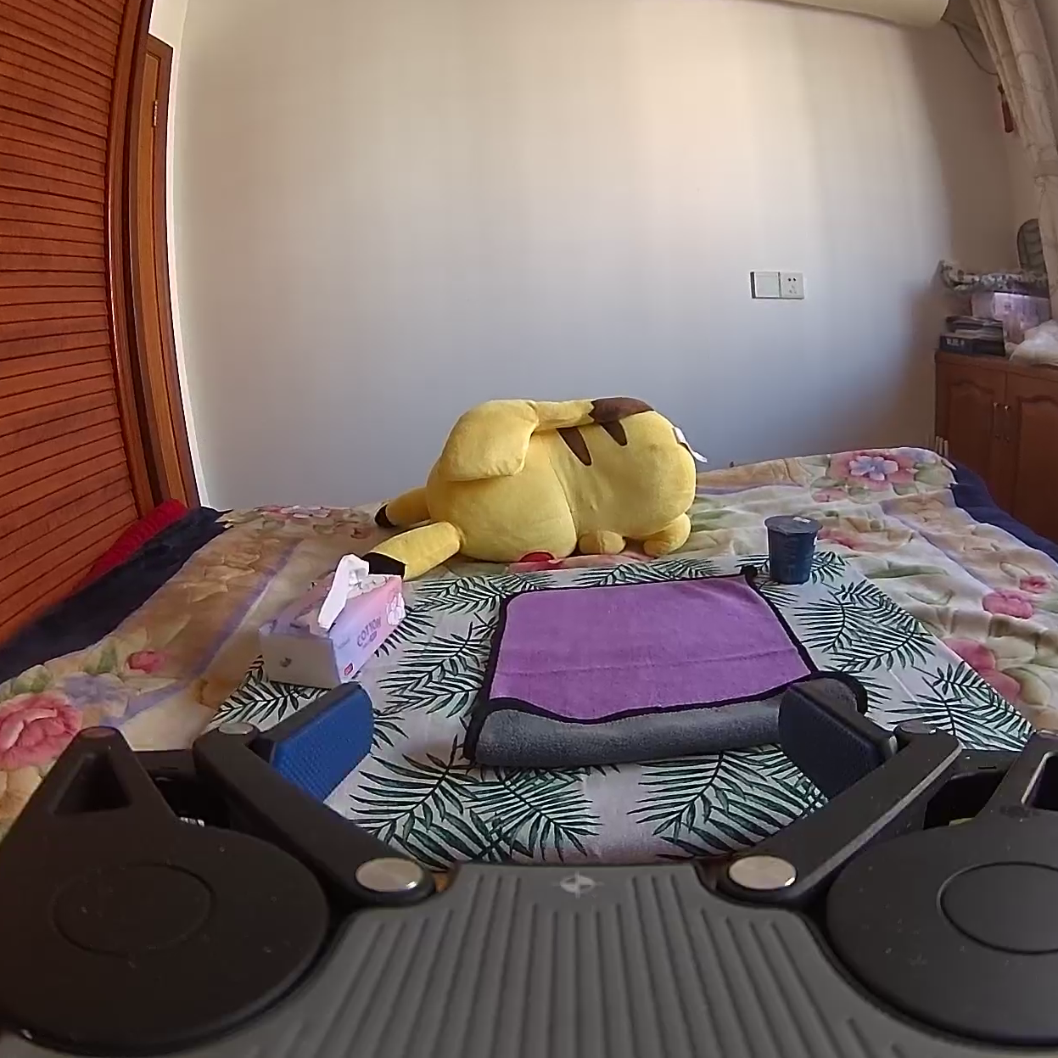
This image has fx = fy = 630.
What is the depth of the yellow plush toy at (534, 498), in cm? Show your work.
Real size ≈ 20.9 cm
Endpoints: (525, 401), (539, 551)
Apparent size = √((539 - 525)² + (551 - 401)²) = 151 px
Depth = focal length · real size / apparent size = 630 · 20.9 / 151 = 87.2 cm
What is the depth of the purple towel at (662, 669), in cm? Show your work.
Real size ≈ 28.0 cm
Endpoints: (486, 683), (807, 659)
Apparent size = √((807 - 486)² + (683 - 659)²) = 322 px
Depth = focal length · real size / apparent size = 630 · 28.0 / 322 = 54.8 cm
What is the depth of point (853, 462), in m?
1.136
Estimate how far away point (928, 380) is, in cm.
181.7
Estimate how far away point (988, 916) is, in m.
0.046
